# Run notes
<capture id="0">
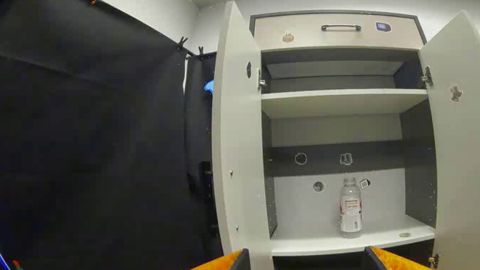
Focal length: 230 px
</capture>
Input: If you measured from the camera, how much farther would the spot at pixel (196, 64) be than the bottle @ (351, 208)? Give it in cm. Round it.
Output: roughly 76 centimetres
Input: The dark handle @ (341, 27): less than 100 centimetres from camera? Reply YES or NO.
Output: YES
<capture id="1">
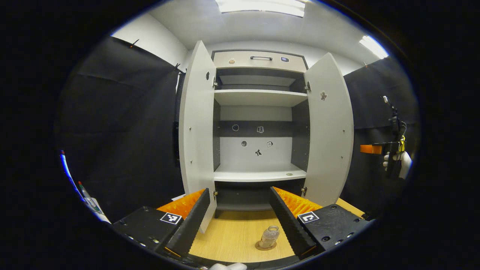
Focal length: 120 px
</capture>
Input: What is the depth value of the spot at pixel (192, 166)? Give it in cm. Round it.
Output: roughly 29 centimetres
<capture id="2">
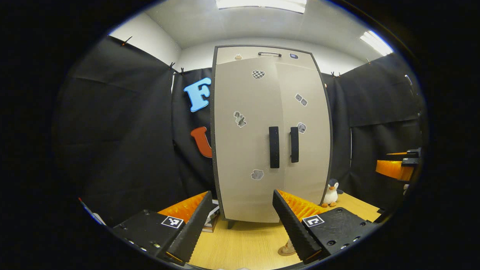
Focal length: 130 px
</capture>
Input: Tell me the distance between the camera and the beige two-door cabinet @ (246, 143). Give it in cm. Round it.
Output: roughly 43 centimetres
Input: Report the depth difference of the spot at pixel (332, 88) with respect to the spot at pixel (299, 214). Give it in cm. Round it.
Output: roughly 88 centimetres
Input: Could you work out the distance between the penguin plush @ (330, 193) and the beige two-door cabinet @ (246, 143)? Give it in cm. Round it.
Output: roughly 67 centimetres
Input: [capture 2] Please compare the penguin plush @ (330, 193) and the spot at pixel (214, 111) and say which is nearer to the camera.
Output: the spot at pixel (214, 111)
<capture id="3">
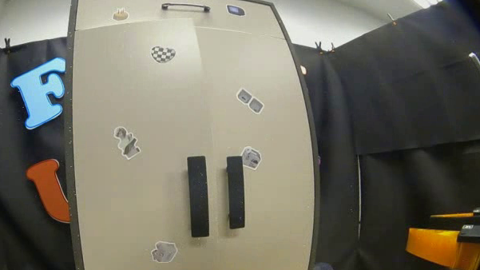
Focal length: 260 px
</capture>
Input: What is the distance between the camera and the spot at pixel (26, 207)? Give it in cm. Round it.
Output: roughly 71 centimetres
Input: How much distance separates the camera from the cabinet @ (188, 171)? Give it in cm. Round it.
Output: roughly 42 centimetres
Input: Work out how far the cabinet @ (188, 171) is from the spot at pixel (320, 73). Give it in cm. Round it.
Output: roughly 118 centimetres
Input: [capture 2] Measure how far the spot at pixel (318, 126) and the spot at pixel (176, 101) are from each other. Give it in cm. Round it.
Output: roughly 109 centimetres
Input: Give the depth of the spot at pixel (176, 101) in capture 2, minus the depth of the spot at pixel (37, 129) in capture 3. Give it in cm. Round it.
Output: 18 centimetres
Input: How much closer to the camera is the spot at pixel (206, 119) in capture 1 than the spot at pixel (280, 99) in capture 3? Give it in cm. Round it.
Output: 13 centimetres
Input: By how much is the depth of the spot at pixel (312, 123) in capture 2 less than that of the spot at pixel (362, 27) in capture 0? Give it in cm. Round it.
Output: 8 centimetres
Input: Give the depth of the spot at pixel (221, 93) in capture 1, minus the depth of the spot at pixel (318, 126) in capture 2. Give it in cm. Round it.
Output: 8 centimetres
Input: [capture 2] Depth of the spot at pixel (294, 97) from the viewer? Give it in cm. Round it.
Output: roughly 43 centimetres
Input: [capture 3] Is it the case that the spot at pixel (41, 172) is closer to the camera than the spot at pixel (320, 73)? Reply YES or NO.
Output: YES
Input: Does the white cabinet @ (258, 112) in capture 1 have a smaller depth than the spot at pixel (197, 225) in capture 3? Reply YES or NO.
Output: NO
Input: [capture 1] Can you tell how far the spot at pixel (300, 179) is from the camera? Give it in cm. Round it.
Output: roughly 57 centimetres
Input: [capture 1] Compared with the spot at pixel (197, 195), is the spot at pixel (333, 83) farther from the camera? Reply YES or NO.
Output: YES
